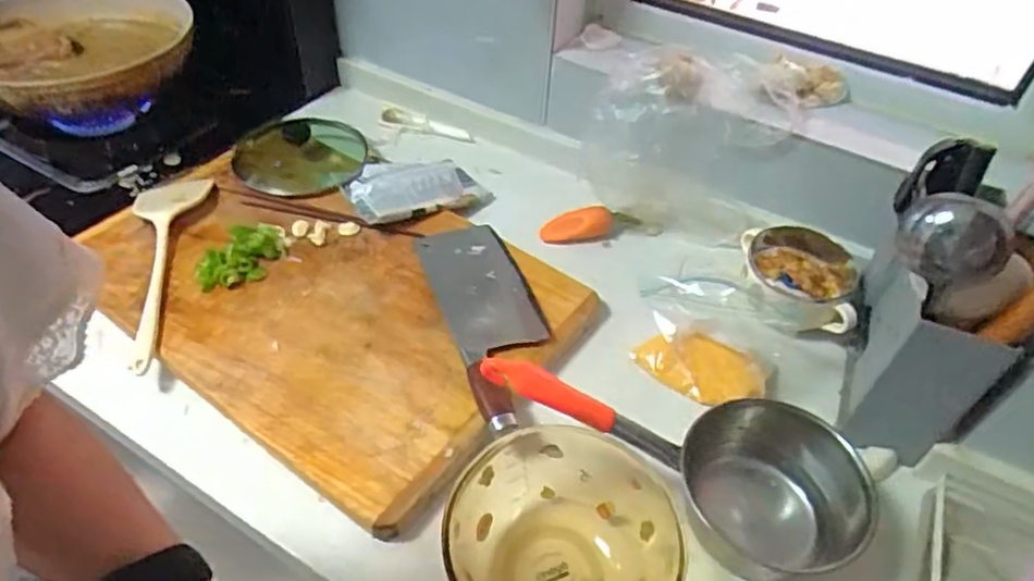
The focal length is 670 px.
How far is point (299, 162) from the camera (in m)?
0.879
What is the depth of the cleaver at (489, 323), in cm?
71.8
